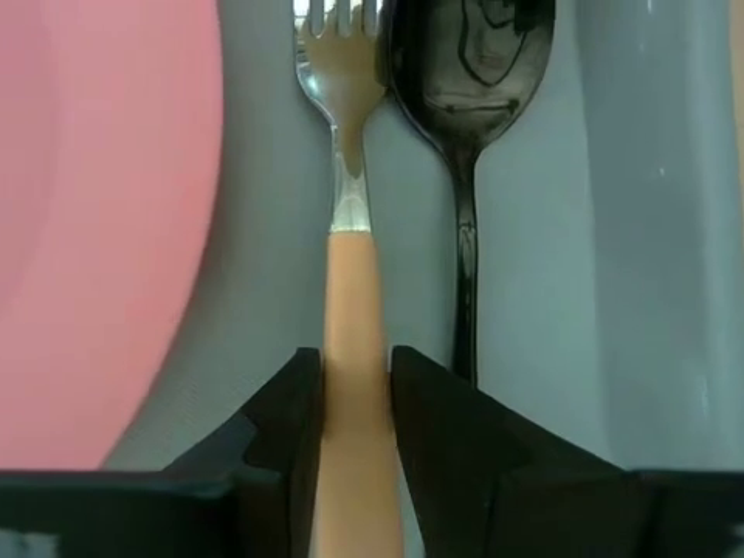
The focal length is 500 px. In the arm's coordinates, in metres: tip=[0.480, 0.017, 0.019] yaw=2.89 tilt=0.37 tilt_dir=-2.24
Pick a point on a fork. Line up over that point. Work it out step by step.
Fork: pixel (349, 250)
Where the gripper would land: (348, 371)
Error right in the picture ≈ 0.001 m
Error up in the picture ≈ 0.026 m
Picture right, in the arm's axes = (cos(yaw), sin(yaw)) = (cos(2.89), sin(2.89)) = (-0.969, 0.249)
Picture up, in the arm's axes = (-sin(yaw), cos(yaw)) = (-0.249, -0.969)
Move = error right * picture right + error up * picture up = 0.001 * (-0.969, 0.249) + 0.026 * (-0.249, -0.969) = (-0.007, -0.025) m
Target = tip + move = (0.480, 0.017) + (-0.007, -0.025) = (0.473, -0.008) m
Length of the move = sqrt((-0.007)^2 + (-0.025)^2) = 0.026 m
Lined up before the move (within 0.02 m)? 0.026 >= 0.02, so no
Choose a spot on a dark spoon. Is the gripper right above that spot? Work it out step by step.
Dark spoon: pixel (468, 93)
Where the gripper would land: (348, 371)
Error right in the picture ≈ 0.028 m
Error up in the picture ≈ 0.062 m
Picture right, in the arm's axes = (cos(yaw), sin(yaw)) = (cos(2.89), sin(2.89)) = (-0.969, 0.249)
Picture up, in the arm's axes = (-sin(yaw), cos(yaw)) = (-0.249, -0.969)
Move = error right * picture right + error up * picture up = 0.028 * (-0.969, 0.249) + 0.062 * (-0.249, -0.969) = (-0.043, -0.053) m
Target = tip + move = (0.480, 0.017) + (-0.043, -0.053) = (0.437, -0.036) m
Length of the move = sqrt((-0.043)^2 + (-0.053)^2) = 0.068 m
Lined up (within 0.02 m)? 0.068 >= 0.02, so no
